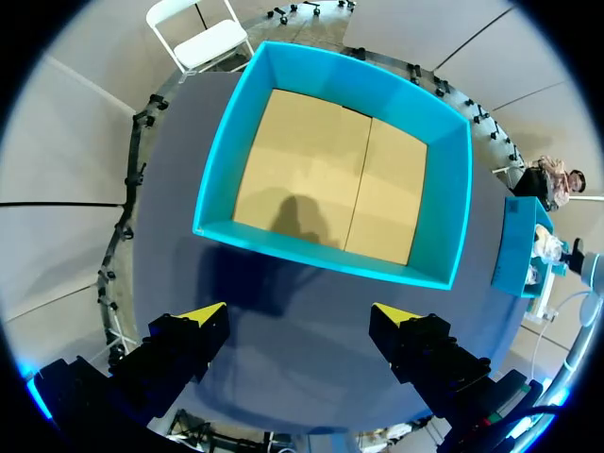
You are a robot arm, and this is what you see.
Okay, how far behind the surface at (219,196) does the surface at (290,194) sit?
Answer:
In this image, the surface at (290,194) is behind the surface at (219,196) by roughly 9.4 cm.
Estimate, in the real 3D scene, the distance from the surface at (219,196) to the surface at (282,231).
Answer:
The segment joining the surface at (219,196) and the surface at (282,231) has a length of 13.6 cm.
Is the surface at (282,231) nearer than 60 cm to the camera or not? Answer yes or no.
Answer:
Yes.
